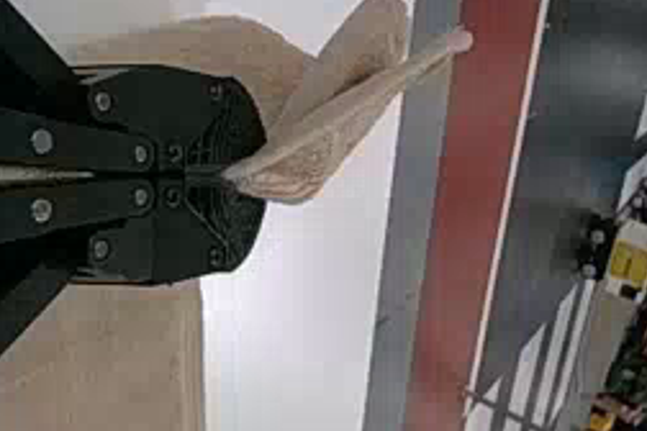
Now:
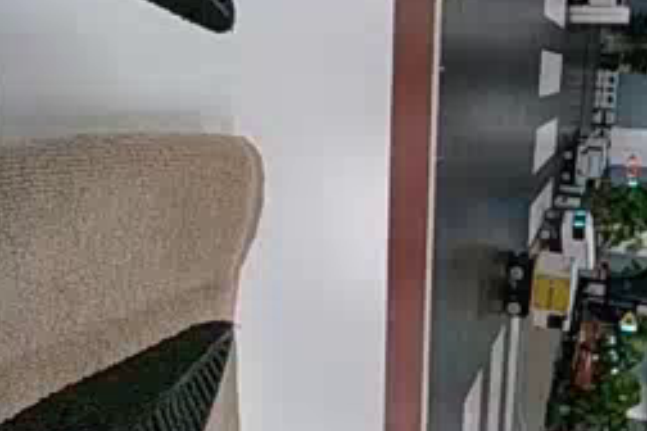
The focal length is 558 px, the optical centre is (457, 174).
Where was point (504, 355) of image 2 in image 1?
[572, 313]
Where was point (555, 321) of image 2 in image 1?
[629, 292]
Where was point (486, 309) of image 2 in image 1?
[560, 266]
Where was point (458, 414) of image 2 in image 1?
[513, 361]
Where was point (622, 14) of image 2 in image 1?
out of view
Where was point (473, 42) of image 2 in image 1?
out of view
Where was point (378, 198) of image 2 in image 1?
[372, 206]
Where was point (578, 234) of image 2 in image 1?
out of view
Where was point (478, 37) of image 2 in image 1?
out of view
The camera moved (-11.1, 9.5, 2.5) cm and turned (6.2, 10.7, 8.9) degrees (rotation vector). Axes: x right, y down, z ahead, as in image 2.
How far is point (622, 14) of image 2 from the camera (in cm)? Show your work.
In image 1: out of view, so can't triangulate
Depth by eye ≈ 843.2 cm
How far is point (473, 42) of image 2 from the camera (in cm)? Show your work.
In image 1: out of view, so can't triangulate
Depth by eye ≈ 389.2 cm
